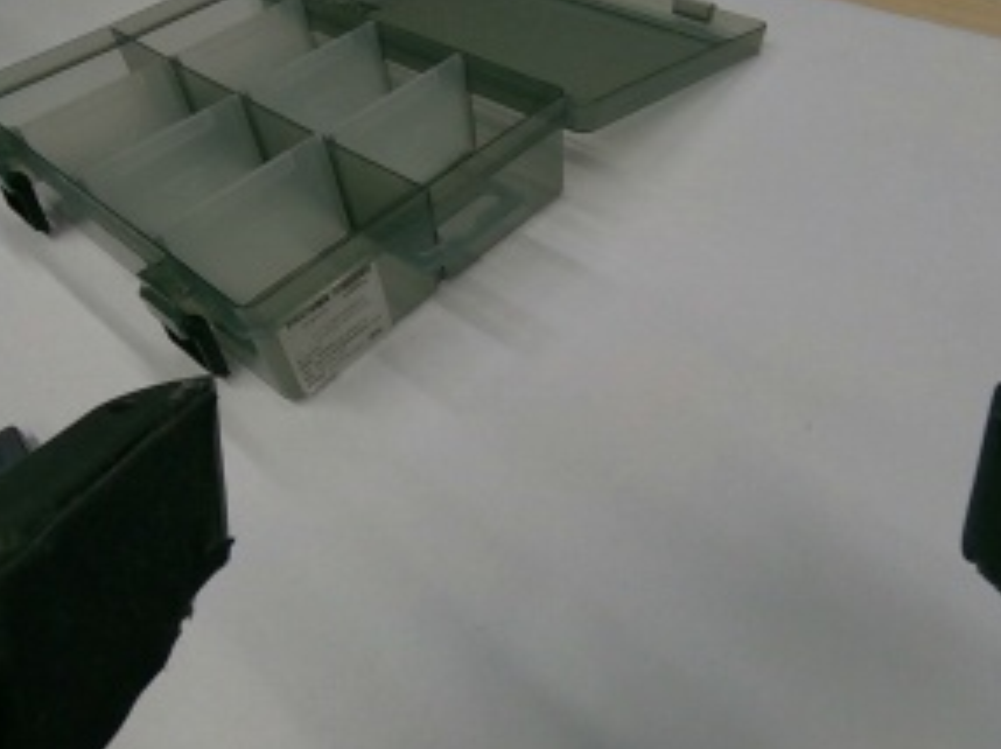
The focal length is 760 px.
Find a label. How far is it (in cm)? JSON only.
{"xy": [334, 327], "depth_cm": 21.8}
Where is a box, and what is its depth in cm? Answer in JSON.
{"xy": [292, 134], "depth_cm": 25.9}
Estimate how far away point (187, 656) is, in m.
0.176
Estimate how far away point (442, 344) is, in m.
0.237
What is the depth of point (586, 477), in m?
0.200
